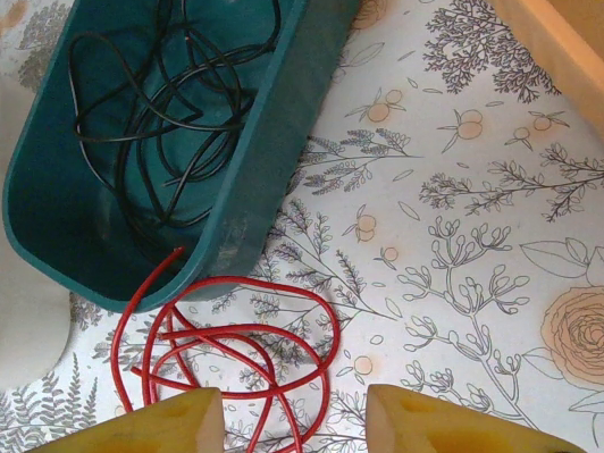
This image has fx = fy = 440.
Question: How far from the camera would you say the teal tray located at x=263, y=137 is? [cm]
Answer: The teal tray located at x=263, y=137 appears at a camera distance of 19.5cm.

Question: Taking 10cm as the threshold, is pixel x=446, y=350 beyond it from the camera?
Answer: yep

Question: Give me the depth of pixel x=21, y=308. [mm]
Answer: Pixel x=21, y=308 is at a depth of 262mm.

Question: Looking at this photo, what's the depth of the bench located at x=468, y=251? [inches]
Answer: The distance from the camera to the bench located at x=468, y=251 is 7.9in.

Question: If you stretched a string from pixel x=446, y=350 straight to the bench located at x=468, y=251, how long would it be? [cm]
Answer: The distance of pixel x=446, y=350 from the bench located at x=468, y=251 is about 4.5cm.

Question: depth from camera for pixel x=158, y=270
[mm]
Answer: The range from the camera to pixel x=158, y=270 is 206mm.

